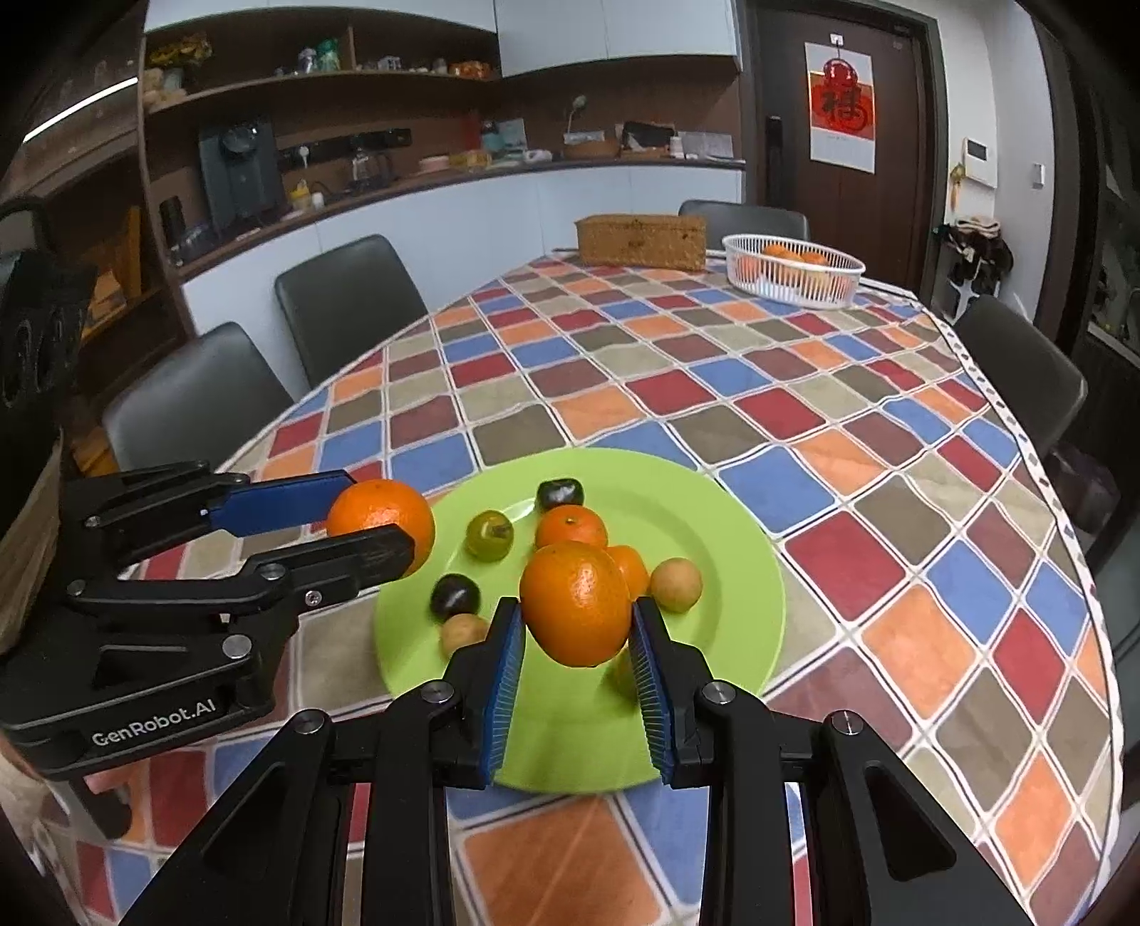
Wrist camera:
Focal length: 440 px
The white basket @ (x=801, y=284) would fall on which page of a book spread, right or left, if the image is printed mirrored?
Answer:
left
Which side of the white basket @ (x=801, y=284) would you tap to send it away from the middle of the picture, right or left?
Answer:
left
